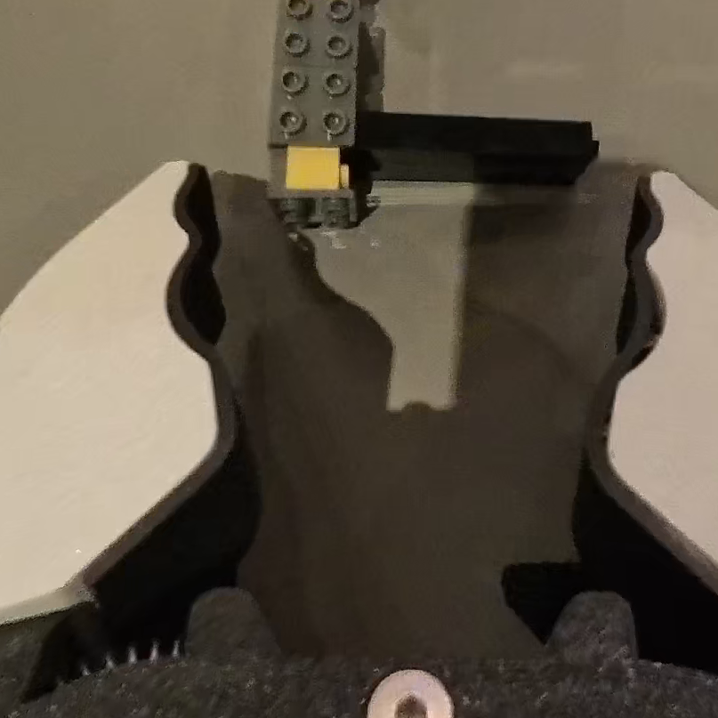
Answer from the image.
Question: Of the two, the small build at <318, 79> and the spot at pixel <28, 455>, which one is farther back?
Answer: the small build at <318, 79>

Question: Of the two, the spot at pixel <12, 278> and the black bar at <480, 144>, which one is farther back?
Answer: the spot at pixel <12, 278>

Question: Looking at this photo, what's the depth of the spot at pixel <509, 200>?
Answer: 14.5 centimeters

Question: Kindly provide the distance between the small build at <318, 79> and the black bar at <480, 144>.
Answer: 3.3 centimeters

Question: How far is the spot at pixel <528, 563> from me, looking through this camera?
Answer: 13.9 centimeters

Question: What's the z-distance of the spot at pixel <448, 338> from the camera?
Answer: 14.4 centimeters

